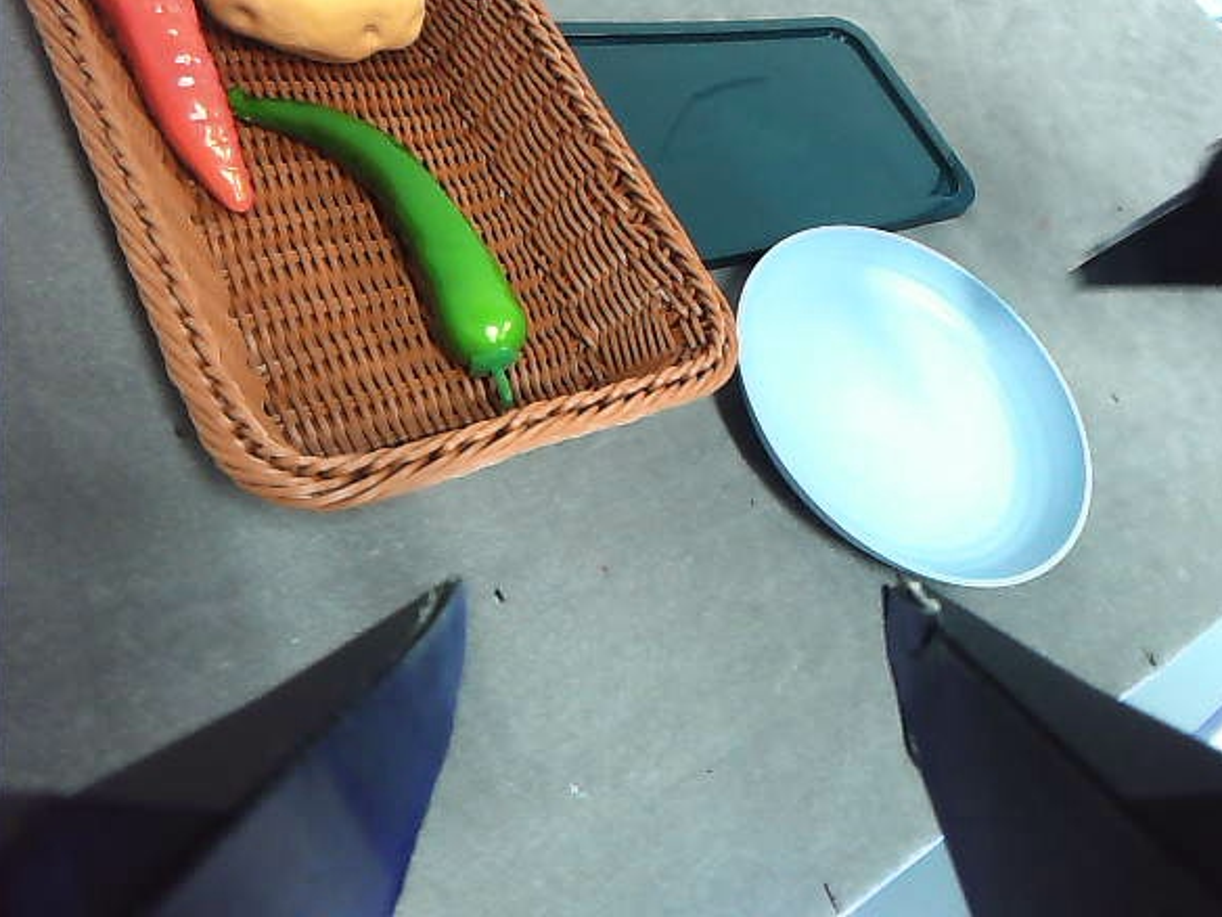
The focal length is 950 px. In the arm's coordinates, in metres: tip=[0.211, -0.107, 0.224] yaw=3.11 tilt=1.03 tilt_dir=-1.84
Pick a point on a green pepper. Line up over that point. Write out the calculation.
Green pepper: at (480, 315)
Going straight down, the gripper lands at: (425, 905)
Gap right in the image ≈ -0.017 m, ignoring height (the point only appears right of the landing spot because of the viewpoint)
Gap up in the image ≈ 0.189 m
Image right, in the arm's axes = (cos(yaw), sin(yaw)) = (cos(3.11), sin(3.11)) = (-1.000, 0.032)
Image up, in the arm's axes = (-sin(yaw), cos(yaw)) = (-0.032, -1.000)
Move = gap right × image right + gap up × image up = -0.017 × (-1.000, 0.032) + 0.189 × (-0.032, -1.000) = (0.011, -0.190) m
Goal = tip + move = (0.211, -0.107) + (0.011, -0.190) = (0.222, -0.297) m
Distance to move = √(0.011² + (-0.190)²) = 0.190 m
Lined up before moving (within 0.02 m)? 0.190 ≥ 0.02, so no
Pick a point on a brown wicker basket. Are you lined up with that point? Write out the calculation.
Brown wicker basket: at (321, 392)
Going straight down, the gripper lands at: (425, 905)
Gap right in the image ≈ -0.064 m
Gap up in the image ≈ 0.159 m
Image right, in the arm's axes = (cos(yaw), sin(yaw)) = (cos(3.11), sin(3.11)) = (-1.000, 0.032)
Image up, in the arm's axes = (-sin(yaw), cos(yaw)) = (-0.032, -1.000)
Move = gap right × image right + gap up × image up = -0.064 × (-1.000, 0.032) + 0.159 × (-0.032, -1.000) = (0.059, -0.161) m
Goal = tip + move = (0.211, -0.107) + (0.059, -0.161) = (0.270, -0.268) m
Distance to move = √(0.059² + (-0.161)²) = 0.171 m
Lined up (within 0.02 m)? 0.171 ≥ 0.02, so no
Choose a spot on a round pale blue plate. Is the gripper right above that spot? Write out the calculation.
Round pale blue plate: at (911, 409)
Going straight down, the gripper lands at: (425, 905)
Gap right in the image ≈ 0.206 m
Gap up in the image ≈ 0.234 m
Image right, in the arm's axes = (cos(yaw), sin(yaw)) = (cos(3.11), sin(3.11)) = (-1.000, 0.032)
Image up, in the arm's axes = (-sin(yaw), cos(yaw)) = (-0.032, -1.000)
Move = gap right × image right + gap up × image up = 0.206 × (-1.000, 0.032) + 0.234 × (-0.032, -1.000) = (-0.213, -0.227) m
Goal = tip + move = (0.211, -0.107) + (-0.213, -0.227) = (-0.002, -0.334) m
Distance to move = √((-0.213)² + (-0.227)²) = 0.311 m
Lined up (within 0.02 m)? 0.311 ≥ 0.02, so no
